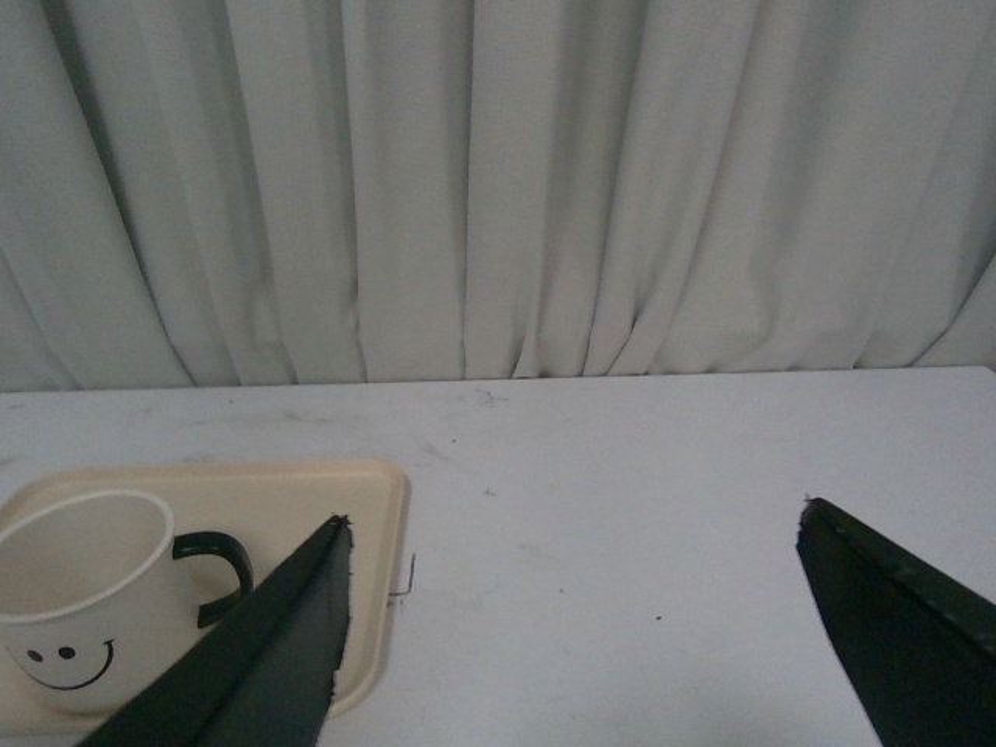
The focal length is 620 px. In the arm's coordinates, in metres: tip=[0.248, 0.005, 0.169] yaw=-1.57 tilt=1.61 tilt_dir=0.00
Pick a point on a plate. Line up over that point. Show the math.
Plate: at (364, 514)
Where the gripper would land: below the picture
Error right in the picture ≈ -0.115 m
Error up in the picture ≈ 0.298 m
Picture right, in the arm's axes = (cos(yaw), sin(yaw)) = (cos(-1.57), sin(-1.57)) = (0.001, -1.000)
Picture up, in the arm's axes = (-sin(yaw), cos(yaw)) = (1.000, 0.001)
Move = error right · picture right + error up · picture up = -0.115 · (0.001, -1.000) + 0.298 · (1.000, 0.001) = (0.298, 0.115) m
Goal = tip + move = (0.248, 0.005) + (0.298, 0.115) = (0.546, 0.120) m
Length of the move = √(0.298² + 0.115²) = 0.319 m
Already lined up (within 0.02 m)? 0.319 ≥ 0.02, so no
